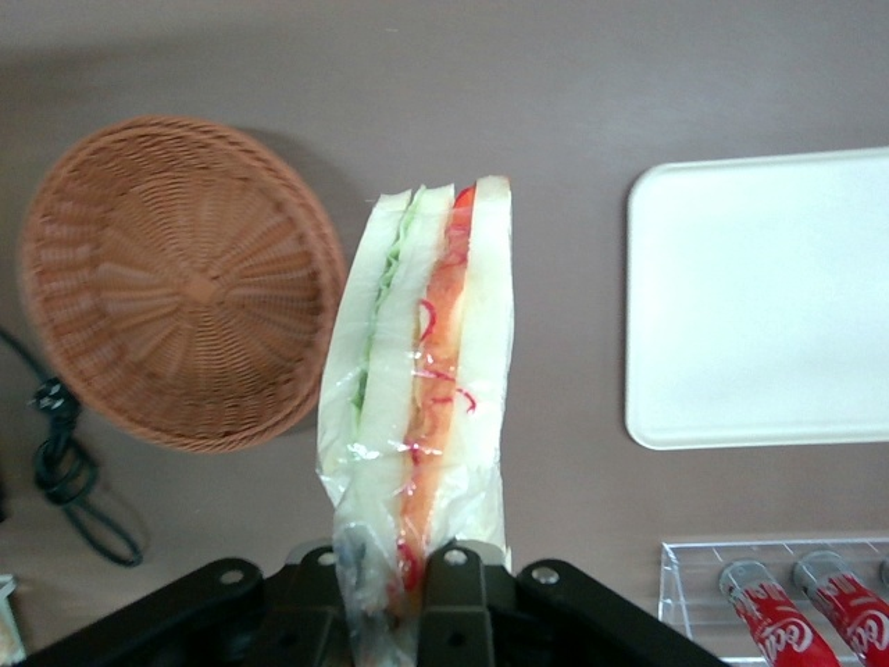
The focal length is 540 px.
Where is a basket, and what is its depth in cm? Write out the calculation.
Position in the image: (167, 278)
Endpoints: (141, 434), (215, 123)
Apparent size = sqrt((215 - 141)^2 + (434 - 123)^2) = 320 px
True size ≈ 28.7 cm
Depth = focal length * true size / apparent size = 540 * 28.7 / 320 = 48.4 cm
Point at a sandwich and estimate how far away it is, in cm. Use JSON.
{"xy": [424, 360], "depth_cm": 13.6}
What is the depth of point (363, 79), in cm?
45.9
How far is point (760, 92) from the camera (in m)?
0.444
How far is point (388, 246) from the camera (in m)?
0.173
